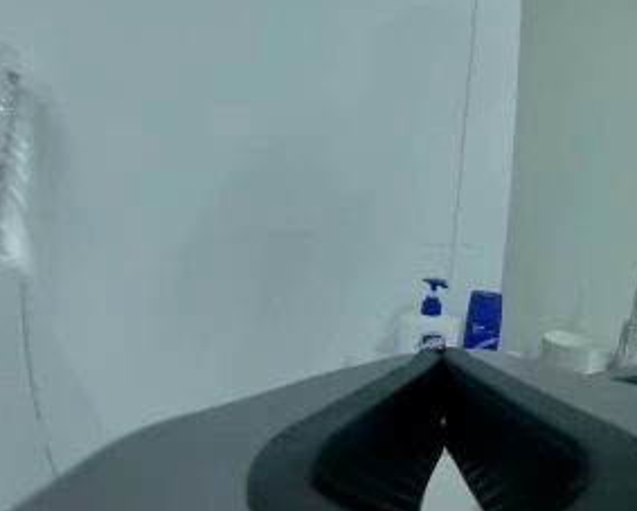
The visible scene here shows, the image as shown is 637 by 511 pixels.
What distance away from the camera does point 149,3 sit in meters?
0.617

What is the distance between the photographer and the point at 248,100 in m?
0.590

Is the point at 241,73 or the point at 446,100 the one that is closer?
the point at 446,100

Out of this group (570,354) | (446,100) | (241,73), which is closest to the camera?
(570,354)

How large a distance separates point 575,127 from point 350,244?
23.84 inches

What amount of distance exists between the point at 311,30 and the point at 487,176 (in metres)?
0.424

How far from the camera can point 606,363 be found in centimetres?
51.0

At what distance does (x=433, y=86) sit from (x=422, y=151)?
0.404 ft

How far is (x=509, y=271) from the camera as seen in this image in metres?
0.689

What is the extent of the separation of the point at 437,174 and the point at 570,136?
410 mm

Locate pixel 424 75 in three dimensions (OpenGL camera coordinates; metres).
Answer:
(0.173, 0.315, -0.519)

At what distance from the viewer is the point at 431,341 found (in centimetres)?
49.1

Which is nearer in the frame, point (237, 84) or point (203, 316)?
point (237, 84)

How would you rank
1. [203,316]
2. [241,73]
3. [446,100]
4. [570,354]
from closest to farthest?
[570,354] → [446,100] → [241,73] → [203,316]

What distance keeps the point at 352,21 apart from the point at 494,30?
10.81 inches

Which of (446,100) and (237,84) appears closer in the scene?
(446,100)

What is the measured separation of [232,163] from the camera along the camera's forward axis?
1.996 ft

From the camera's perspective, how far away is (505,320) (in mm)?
709

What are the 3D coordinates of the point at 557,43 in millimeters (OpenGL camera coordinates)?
(559, 507, -574)

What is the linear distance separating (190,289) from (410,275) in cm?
39.6

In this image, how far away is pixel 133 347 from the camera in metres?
0.697

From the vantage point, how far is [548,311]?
687 mm

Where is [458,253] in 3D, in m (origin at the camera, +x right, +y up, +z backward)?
(0.233, -0.003, -0.548)
